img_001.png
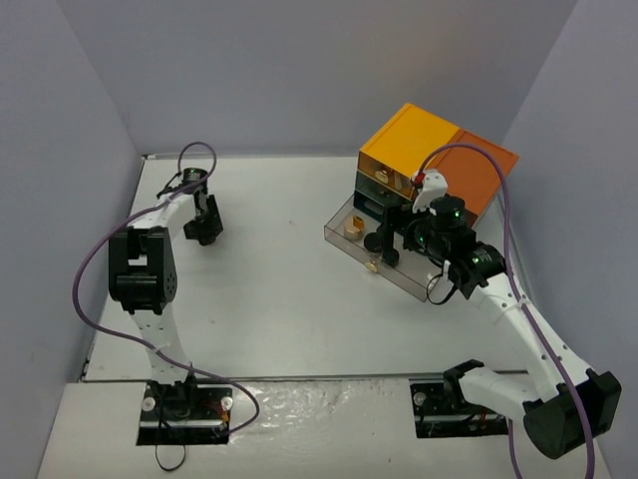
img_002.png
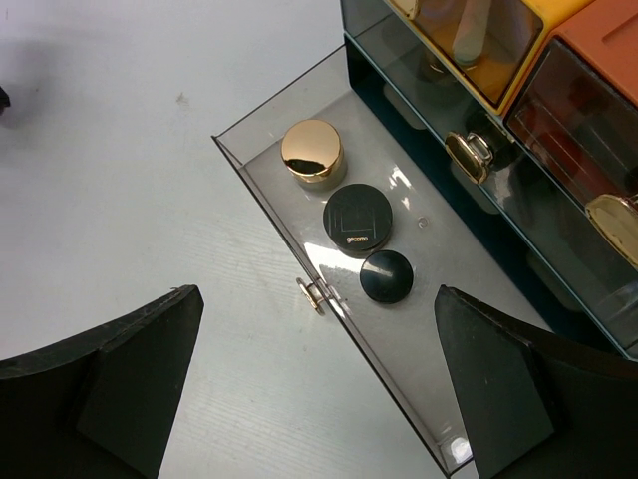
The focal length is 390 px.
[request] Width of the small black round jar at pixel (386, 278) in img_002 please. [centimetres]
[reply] Roughly 4.4 cm.
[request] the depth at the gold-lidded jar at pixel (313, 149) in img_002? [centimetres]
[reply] Roughly 35.1 cm.
